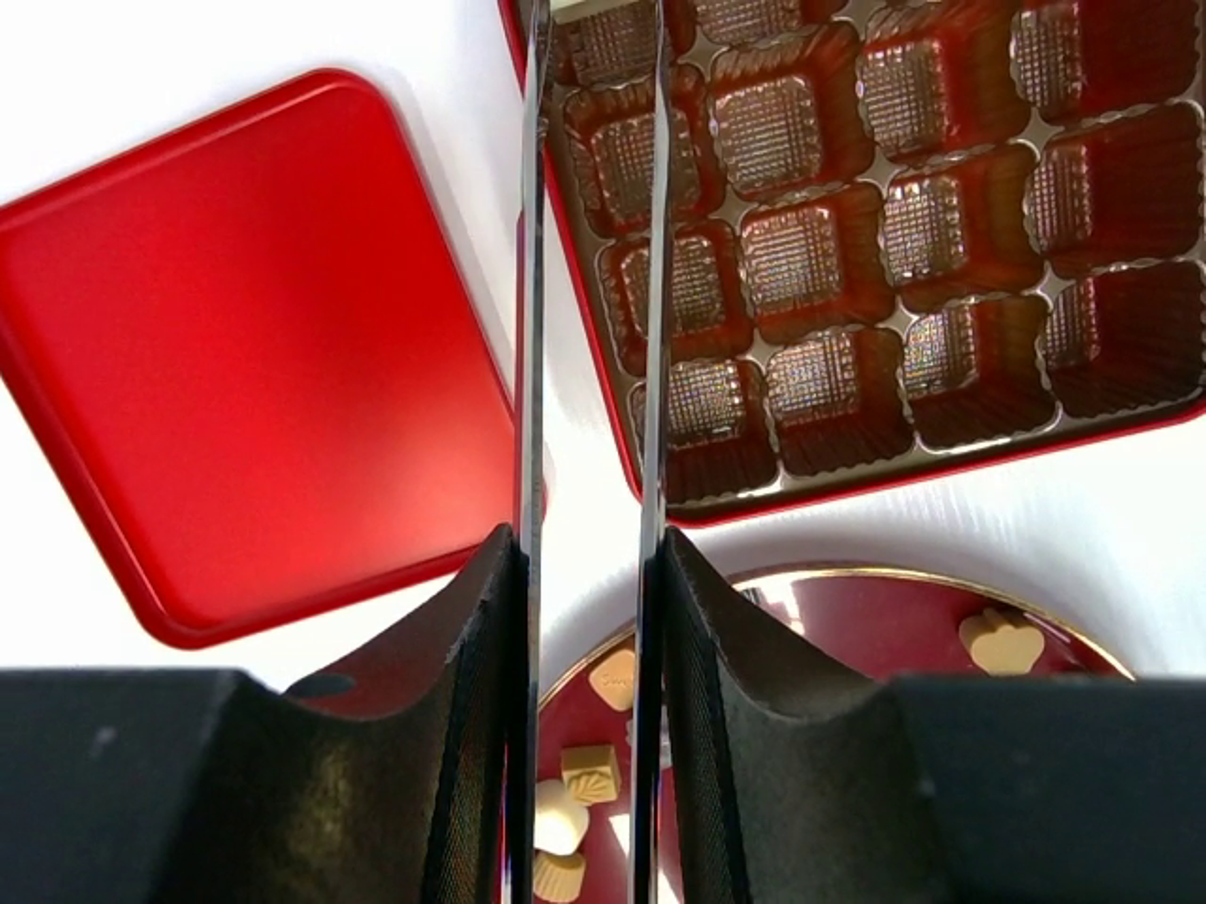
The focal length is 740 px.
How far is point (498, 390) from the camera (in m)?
0.28
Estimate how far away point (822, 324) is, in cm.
25.2
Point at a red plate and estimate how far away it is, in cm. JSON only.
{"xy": [249, 371], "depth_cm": 29.0}
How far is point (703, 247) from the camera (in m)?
0.26
